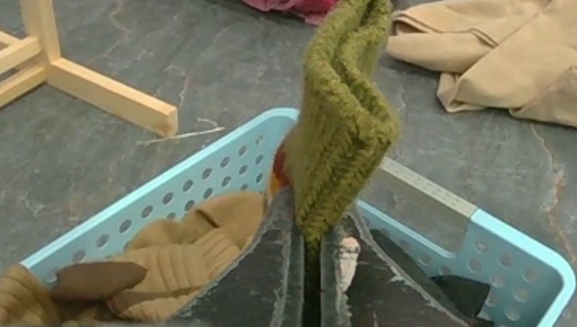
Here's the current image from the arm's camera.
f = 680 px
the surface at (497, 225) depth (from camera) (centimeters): 36.9
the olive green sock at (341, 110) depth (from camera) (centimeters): 10.8
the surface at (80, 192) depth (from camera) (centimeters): 49.0
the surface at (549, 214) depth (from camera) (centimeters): 49.8
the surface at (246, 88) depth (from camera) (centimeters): 59.9
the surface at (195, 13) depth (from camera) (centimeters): 69.5
